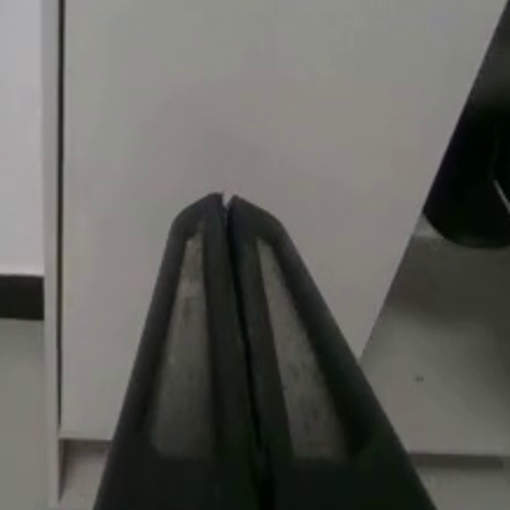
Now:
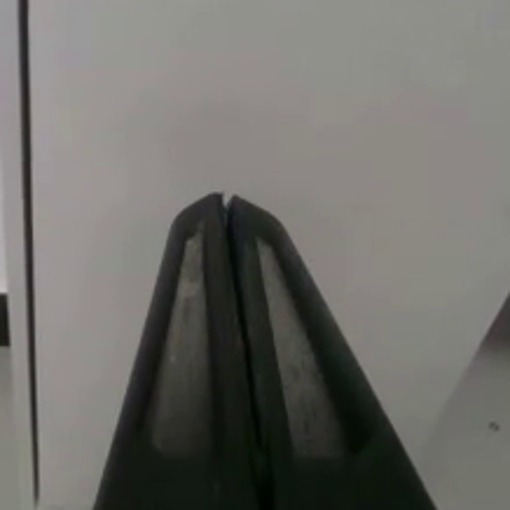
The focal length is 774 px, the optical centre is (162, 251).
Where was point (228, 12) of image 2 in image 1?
[203, 84]
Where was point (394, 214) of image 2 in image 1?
[317, 210]
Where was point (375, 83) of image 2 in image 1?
[298, 126]
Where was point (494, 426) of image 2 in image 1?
[420, 378]
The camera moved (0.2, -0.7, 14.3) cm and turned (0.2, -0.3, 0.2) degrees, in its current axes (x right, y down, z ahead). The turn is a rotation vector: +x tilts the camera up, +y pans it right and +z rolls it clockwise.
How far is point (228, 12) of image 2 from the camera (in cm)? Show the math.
Same point in image 1: (203, 84)
Lens distortion: small
Without the rotation = (203, 84) rotated by (-0.2, 0.3, -0.2) degrees = (206, 87)
Shift in y = 87 - 12 = 75 px
Pixels from centre = 87 - 251 = -164 px
Depth = (focal length * move down - pixels from centre * move ahead) / shift = (774 * (-0.7) - (-164) * 14.3) / 75 = (-541.8 - (-2345.2)) / 75 = 1803.4 / 75 = 24.0 cm
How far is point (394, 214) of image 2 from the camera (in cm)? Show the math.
Same point in image 1: (317, 210)
Lens distortion: small
Without the rotation = (317, 210) rotated by (-0.2, 0.3, -0.2) degrees = (321, 212)
Shift in x = 321 - 394 = -73 px
Pixels from centre = 321 - 162 = 159 px
Depth = (focal length * move right - pixels from centre * move ahead) / shift = (774 * 0.2 - 159 * 14.3) / (-73) = (154.8 - 2273.7) / (-73) = -2118.9 / (-73) = 29.0 cm
